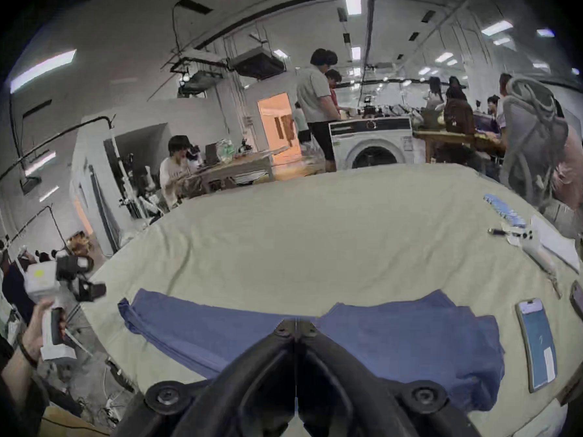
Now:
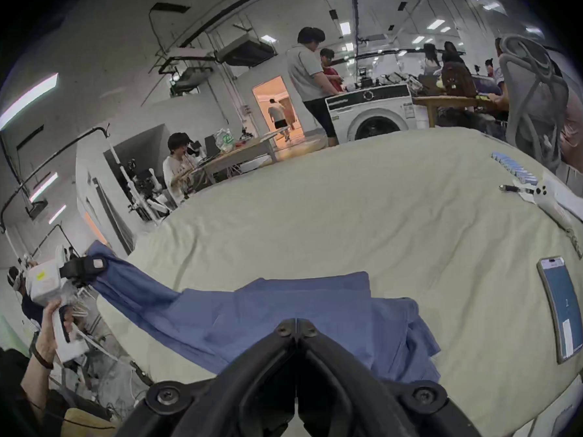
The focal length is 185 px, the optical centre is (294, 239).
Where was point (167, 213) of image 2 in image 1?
[157, 214]
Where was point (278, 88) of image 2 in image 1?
[282, 104]
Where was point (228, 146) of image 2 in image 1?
[228, 157]
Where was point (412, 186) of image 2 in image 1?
[406, 223]
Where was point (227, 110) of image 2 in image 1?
[230, 119]
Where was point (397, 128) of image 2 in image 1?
[394, 159]
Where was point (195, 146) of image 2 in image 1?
[193, 150]
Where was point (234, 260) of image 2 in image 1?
[228, 278]
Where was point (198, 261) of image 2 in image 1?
[191, 273]
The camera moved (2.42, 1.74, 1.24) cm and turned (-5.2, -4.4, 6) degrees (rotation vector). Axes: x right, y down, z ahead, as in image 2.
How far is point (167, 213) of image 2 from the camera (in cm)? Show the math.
Match in image 1: (157, 214)
Lens distortion: too large to triangulate
Depth by eye ≈ 255.2 cm
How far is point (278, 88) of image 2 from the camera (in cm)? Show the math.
Match in image 1: (282, 104)
Lens distortion: too large to triangulate
Depth by eye ≈ 466.3 cm
